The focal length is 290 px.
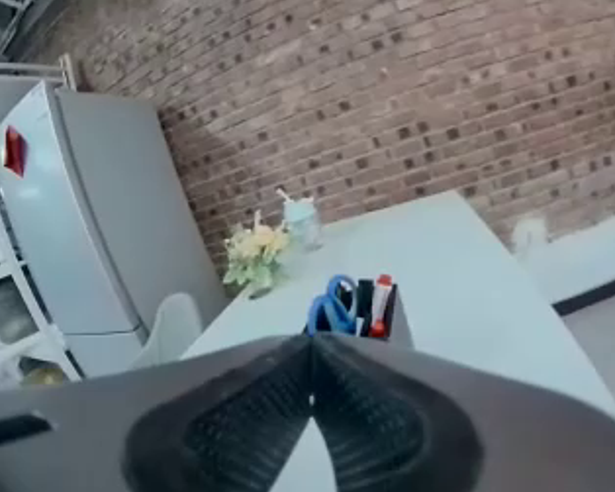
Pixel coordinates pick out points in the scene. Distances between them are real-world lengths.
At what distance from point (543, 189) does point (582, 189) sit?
0.191 metres

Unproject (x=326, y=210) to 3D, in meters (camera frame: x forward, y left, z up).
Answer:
(1.222, -0.077, 0.145)

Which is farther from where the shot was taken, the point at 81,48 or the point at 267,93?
the point at 81,48

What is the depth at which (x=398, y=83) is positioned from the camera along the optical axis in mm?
962

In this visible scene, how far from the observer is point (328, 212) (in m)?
1.223

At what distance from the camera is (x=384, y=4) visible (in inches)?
33.57

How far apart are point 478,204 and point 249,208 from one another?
0.970 meters

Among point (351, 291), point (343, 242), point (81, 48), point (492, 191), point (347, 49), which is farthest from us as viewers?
point (81, 48)

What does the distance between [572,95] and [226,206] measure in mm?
1555

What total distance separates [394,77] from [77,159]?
3.760 feet

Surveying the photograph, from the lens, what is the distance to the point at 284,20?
95.4 cm

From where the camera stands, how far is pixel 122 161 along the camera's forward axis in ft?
3.162

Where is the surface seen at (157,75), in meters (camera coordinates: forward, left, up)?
(1.164, 0.728, 0.780)

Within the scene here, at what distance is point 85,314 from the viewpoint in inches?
36.84

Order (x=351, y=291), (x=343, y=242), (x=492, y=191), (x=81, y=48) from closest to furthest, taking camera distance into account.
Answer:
(x=351, y=291) < (x=343, y=242) < (x=492, y=191) < (x=81, y=48)

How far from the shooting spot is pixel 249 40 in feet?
3.330

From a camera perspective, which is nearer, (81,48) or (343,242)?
(343,242)

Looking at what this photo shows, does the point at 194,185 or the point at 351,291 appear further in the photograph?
the point at 194,185

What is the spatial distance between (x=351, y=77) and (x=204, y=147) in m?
0.719

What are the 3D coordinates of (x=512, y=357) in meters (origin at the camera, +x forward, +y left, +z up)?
(0.290, -0.223, -0.133)

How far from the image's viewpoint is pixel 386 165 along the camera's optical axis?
1093 millimetres

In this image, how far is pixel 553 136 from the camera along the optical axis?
0.887 meters

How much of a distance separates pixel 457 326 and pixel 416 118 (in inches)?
34.53
